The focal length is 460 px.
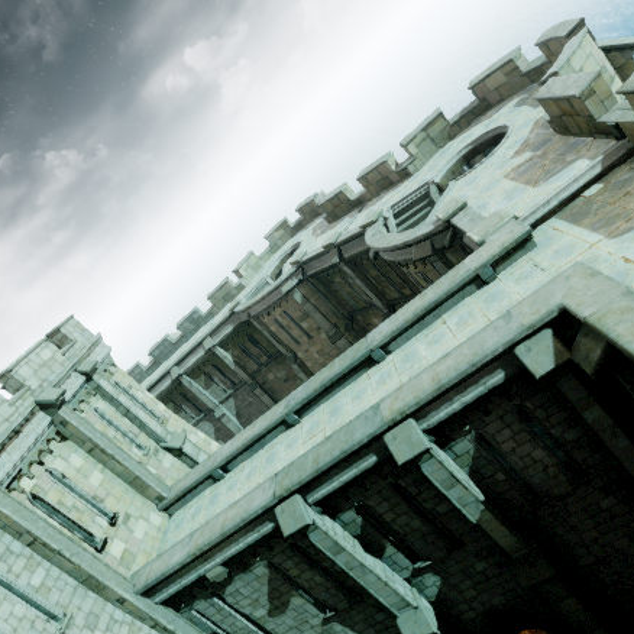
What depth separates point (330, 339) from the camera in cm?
2904

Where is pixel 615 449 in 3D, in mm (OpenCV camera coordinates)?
(5901, 2681, 10088)

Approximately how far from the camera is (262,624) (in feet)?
42.4

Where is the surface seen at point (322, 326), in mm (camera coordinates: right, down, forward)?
(148, 636, 28854)

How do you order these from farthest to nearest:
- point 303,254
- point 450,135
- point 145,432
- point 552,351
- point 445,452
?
point 303,254
point 450,135
point 145,432
point 445,452
point 552,351

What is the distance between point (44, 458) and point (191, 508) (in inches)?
190

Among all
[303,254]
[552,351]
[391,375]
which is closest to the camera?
[552,351]

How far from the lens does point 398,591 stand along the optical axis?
38.3 feet

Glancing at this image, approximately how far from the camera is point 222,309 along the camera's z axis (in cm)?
3547

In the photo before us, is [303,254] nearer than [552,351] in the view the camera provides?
No

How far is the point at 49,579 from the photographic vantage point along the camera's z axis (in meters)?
10.8

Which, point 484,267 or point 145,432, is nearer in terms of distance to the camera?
point 484,267

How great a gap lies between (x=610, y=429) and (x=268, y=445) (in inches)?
335

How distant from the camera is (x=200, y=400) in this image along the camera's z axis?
34513 mm

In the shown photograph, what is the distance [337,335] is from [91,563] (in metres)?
19.6

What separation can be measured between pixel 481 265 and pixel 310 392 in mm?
5598

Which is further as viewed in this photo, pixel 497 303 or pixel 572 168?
pixel 572 168

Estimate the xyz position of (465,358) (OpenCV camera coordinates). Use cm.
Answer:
(286, 84, 958)

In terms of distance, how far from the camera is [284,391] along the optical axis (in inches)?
1342

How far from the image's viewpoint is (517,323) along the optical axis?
928 centimetres

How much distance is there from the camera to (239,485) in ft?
44.2

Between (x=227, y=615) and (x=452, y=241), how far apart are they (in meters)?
13.5

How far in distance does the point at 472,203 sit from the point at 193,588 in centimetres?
1437
